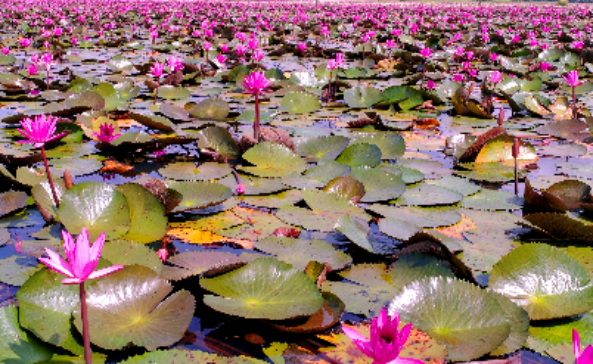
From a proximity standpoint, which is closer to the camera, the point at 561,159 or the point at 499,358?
the point at 499,358

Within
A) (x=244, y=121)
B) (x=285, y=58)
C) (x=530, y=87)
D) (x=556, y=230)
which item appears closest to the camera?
(x=556, y=230)

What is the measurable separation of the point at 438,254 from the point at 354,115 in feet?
10.3

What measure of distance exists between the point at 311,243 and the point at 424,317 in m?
0.60

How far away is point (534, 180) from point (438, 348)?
1911mm

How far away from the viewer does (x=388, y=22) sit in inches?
647

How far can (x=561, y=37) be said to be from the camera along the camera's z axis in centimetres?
1058

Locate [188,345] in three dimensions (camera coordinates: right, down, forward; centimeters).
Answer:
(-30, 46, 157)

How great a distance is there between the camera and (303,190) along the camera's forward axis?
266 centimetres

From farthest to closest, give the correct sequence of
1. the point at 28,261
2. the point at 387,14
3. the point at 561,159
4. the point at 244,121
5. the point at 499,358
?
the point at 387,14 → the point at 244,121 → the point at 561,159 → the point at 28,261 → the point at 499,358

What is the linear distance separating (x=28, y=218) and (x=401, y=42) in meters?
8.72

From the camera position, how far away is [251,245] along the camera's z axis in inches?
87.1

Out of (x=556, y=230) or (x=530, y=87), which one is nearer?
(x=556, y=230)

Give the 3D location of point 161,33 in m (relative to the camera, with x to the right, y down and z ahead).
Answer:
(-3.01, -3.32, 12.30)

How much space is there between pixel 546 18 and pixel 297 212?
21736 mm

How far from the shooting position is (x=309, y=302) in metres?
1.62

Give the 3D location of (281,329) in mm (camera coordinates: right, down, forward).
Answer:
(-45, 409, 1581)

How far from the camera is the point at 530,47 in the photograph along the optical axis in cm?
935

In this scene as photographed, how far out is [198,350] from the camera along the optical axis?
1.52 metres

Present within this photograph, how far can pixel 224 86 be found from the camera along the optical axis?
6.06 meters

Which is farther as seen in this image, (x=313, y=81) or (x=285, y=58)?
(x=285, y=58)

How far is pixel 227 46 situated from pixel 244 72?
286 centimetres

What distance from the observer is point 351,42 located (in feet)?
39.0
